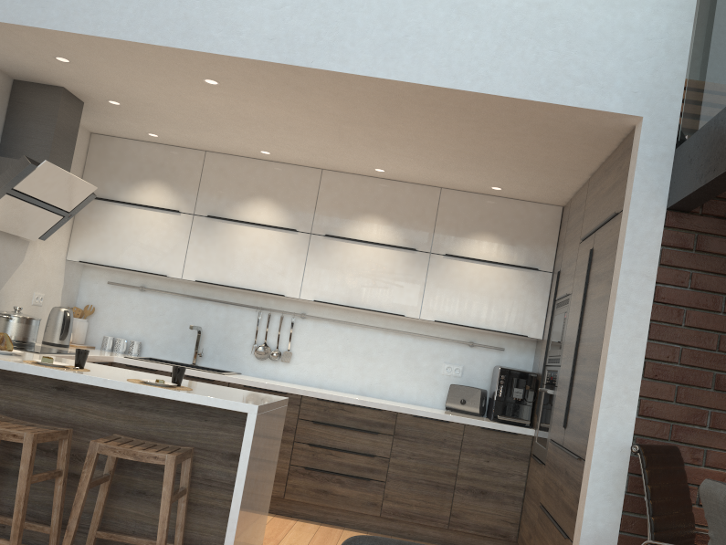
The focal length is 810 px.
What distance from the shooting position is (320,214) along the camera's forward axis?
19.0 ft

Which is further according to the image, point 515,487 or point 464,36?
point 515,487

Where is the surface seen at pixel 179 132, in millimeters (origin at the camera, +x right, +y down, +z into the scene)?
(-1231, -936, 5493)

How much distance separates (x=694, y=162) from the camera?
324 cm

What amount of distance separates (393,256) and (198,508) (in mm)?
2487

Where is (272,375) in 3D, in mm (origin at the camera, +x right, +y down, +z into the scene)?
(-670, 766, 6004)

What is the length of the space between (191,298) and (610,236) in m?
3.37

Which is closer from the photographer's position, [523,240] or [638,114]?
[638,114]

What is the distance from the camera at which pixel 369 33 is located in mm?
3734

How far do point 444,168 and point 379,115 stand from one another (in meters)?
1.00

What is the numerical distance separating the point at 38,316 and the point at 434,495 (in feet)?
9.71

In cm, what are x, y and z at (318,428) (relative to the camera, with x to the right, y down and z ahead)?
(-30, 104, 535)

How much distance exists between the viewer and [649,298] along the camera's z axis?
138 inches

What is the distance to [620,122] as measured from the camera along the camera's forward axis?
3726mm

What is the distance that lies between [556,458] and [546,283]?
163 cm

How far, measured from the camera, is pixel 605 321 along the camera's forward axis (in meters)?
3.64

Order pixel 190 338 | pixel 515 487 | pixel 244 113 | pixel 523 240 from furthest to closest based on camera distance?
1. pixel 190 338
2. pixel 523 240
3. pixel 515 487
4. pixel 244 113

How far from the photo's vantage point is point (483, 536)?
5233 millimetres

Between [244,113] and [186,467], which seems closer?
[186,467]

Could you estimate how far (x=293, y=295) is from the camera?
5735 millimetres

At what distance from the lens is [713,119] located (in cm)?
308

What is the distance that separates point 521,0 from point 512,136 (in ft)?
2.47

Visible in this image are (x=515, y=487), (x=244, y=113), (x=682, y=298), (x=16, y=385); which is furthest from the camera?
(x=515, y=487)
